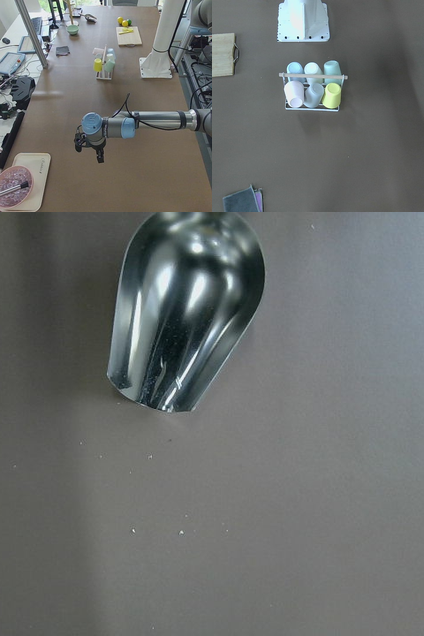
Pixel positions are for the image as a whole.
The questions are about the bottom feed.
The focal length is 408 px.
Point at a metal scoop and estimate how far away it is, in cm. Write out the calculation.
Location: (185, 310)
Edge pixels: (116, 301), (253, 318)
Apparent size = sqrt((253 - 116)**2 + (318 - 301)**2) = 138 px
Actual size ~ 9.6 cm
Distance = focal length * actual size / apparent size = 408 * 9.6 / 138 = 28.4 cm
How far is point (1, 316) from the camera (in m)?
0.305
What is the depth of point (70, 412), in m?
0.317
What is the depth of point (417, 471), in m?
0.346
